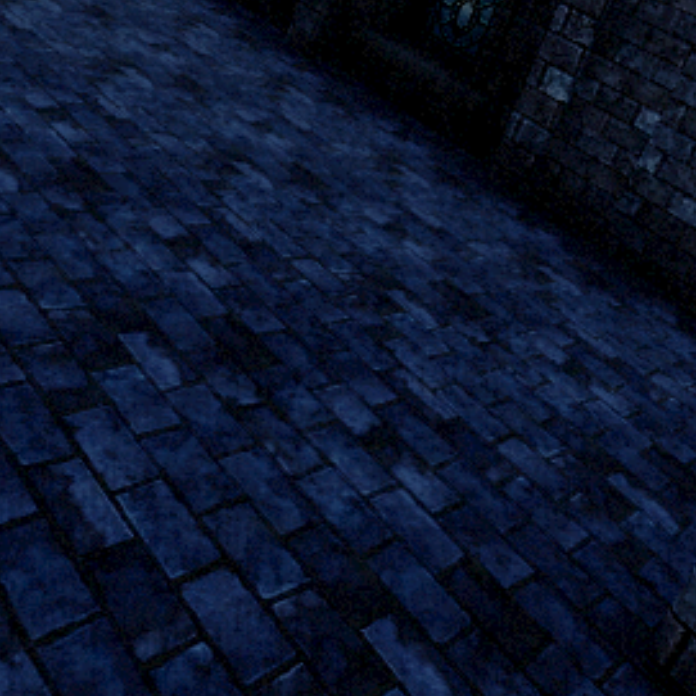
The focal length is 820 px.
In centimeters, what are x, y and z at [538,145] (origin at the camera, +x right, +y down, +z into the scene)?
(155, -165, 642)

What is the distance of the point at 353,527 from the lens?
299 cm

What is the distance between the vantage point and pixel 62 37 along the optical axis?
6.18 metres

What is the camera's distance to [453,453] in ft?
11.5

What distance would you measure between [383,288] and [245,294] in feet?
2.72

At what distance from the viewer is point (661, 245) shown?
5.87 metres

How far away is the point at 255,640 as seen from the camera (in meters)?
2.54

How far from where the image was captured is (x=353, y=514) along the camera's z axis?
120 inches

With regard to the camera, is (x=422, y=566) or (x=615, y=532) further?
(x=615, y=532)

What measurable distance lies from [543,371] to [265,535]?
197cm

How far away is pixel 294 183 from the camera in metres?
5.30

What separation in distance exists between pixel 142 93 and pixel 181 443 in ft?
11.4

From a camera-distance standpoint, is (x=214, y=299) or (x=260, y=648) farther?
(x=214, y=299)

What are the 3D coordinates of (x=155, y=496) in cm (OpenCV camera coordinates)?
(-57, 42, 285)

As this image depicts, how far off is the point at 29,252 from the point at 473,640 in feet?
7.77

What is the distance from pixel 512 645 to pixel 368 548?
54 cm

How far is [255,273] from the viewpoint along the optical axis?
419cm

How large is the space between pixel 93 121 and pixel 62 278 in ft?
5.95

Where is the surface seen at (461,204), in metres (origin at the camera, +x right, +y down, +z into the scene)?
(0.84, -1.08, 6.03)

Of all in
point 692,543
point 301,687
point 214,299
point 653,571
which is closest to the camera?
point 301,687

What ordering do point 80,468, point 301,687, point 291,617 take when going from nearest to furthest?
1. point 301,687
2. point 291,617
3. point 80,468

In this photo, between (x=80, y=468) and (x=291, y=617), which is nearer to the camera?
(x=291, y=617)

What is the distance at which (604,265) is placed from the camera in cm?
596
